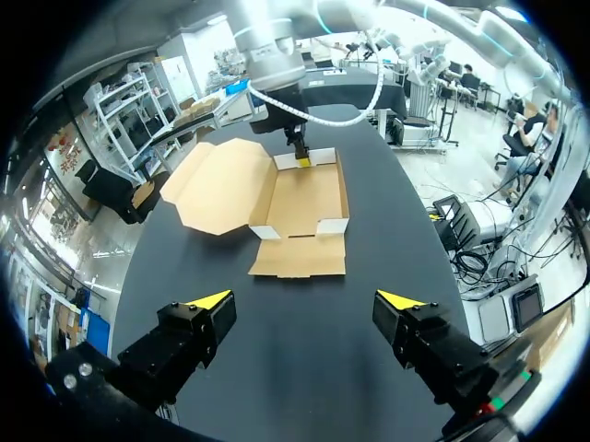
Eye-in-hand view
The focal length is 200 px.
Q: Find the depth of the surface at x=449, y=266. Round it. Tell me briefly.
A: 24 cm from the camera.
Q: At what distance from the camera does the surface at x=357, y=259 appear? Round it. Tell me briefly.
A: I'd say 28 cm.
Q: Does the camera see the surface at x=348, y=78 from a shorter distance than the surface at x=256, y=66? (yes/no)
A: no
